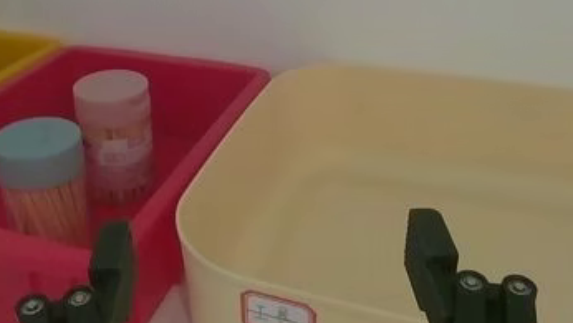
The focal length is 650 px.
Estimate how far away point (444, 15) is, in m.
0.44
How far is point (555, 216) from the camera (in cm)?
42.3
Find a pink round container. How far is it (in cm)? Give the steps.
Pixel: (110, 96)
Opposite edges: (109, 70), (122, 202)
Size in pixels = sqrt((122 - 109)**2 + (202 - 70)**2) = 133 px
Real size ~ 8.9 cm
Distance = focal length * real size / size in pixels = 650 * 8.9 / 133 = 43.5 cm
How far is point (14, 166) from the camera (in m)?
0.34
